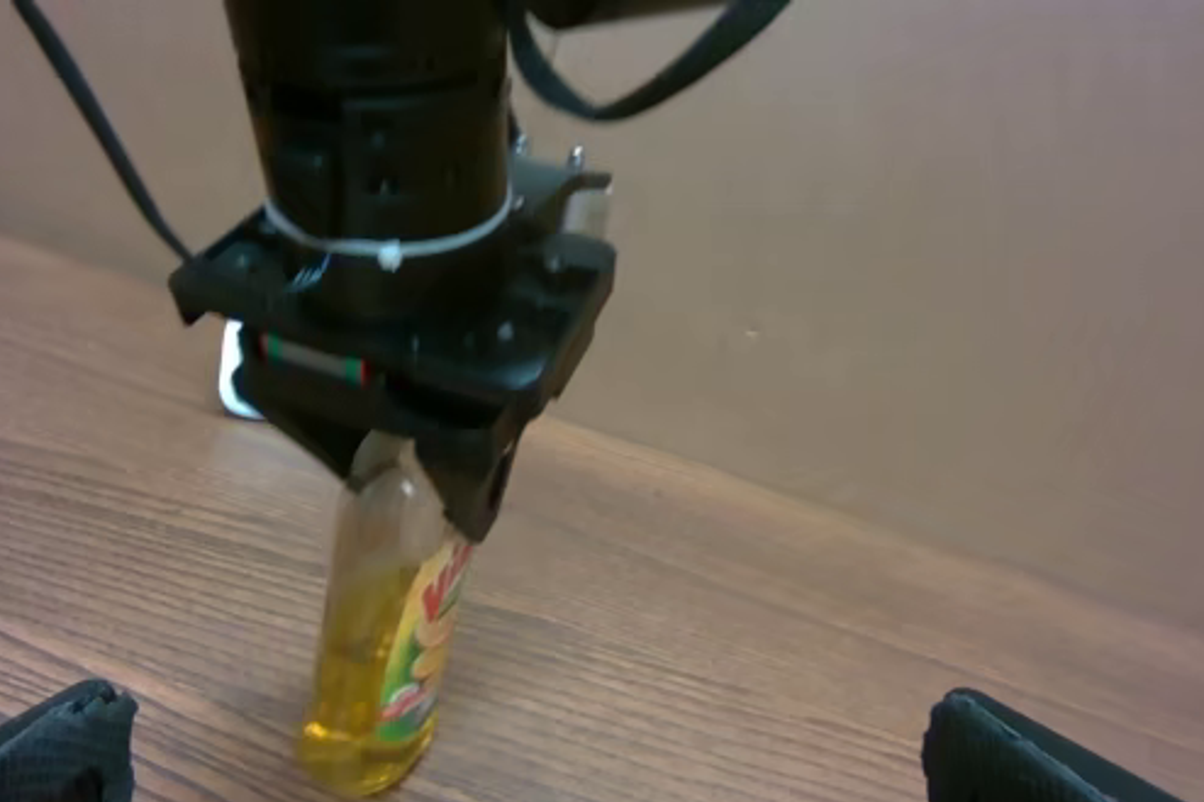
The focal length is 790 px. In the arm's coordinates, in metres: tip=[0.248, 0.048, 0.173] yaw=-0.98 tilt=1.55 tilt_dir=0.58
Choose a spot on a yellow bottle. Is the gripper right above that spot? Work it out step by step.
Yellow bottle: pixel (400, 552)
Spot straight below the gripper: below the image
Gap right in the image ≈ -0.028 m
Gap up in the image ≈ 0.133 m
Image right, in the arm's axes = (cos(yaw), sin(yaw)) = (cos(-0.98), sin(-0.98)) = (0.557, -0.830)
Image up, in the arm's axes = (-sin(yaw), cos(yaw)) = (0.830, 0.557)
Move = gap right × image right + gap up × image up = -0.028 × (0.557, -0.830) + 0.133 × (0.830, 0.557) = (0.095, 0.097) m
New position = tip + move = (0.248, 0.048) + (0.095, 0.097) = (0.343, 0.145) m
Length of the move = √(0.095² + 0.097²) = 0.136 m
Lined up (within 0.02 m)? 0.136 ≥ 0.02, so no
